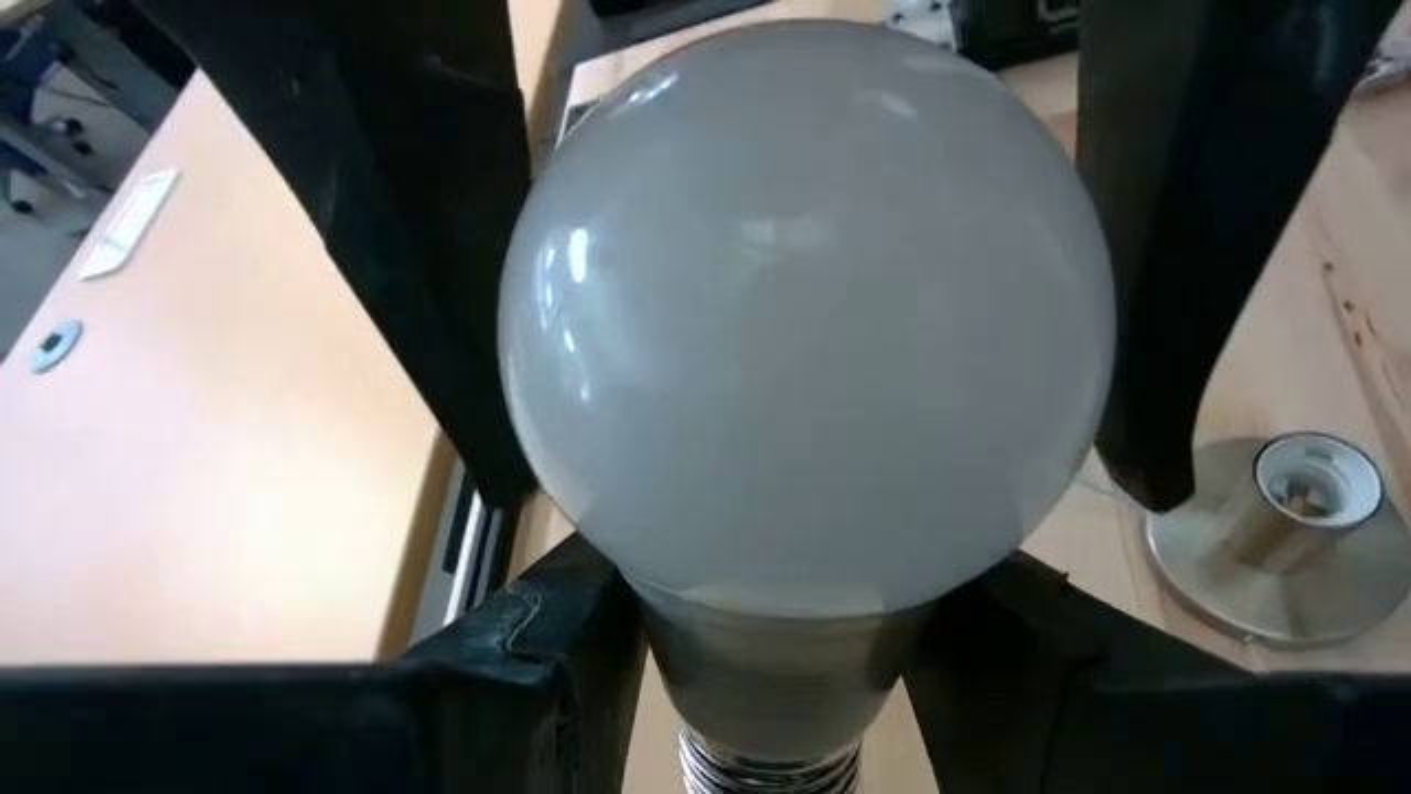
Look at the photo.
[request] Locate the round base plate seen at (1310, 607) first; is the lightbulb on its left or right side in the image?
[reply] Left.
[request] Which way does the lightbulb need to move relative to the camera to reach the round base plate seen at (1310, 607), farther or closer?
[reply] Farther.
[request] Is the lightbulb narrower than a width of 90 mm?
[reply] Yep.
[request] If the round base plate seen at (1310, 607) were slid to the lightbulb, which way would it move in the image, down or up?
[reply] Up.
